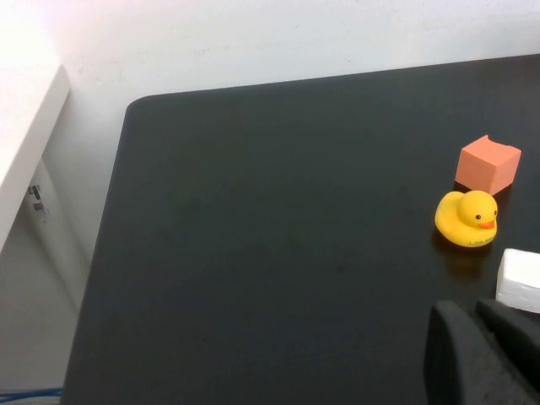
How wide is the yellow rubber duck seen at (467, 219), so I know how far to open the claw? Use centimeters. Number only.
4.9
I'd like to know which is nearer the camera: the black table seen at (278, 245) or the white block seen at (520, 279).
white block
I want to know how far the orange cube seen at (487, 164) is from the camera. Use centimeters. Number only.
46.1
